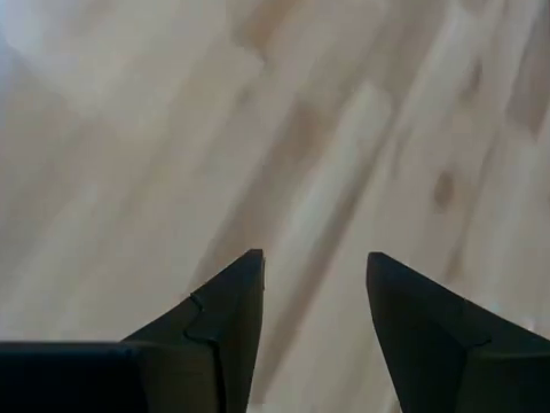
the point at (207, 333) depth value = 6.2 centimetres
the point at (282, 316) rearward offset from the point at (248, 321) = 19.6 centimetres
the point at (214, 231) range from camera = 28.4 centimetres
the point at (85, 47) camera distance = 30.1 centimetres
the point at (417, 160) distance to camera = 32.8 centimetres
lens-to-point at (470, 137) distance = 34.3 centimetres
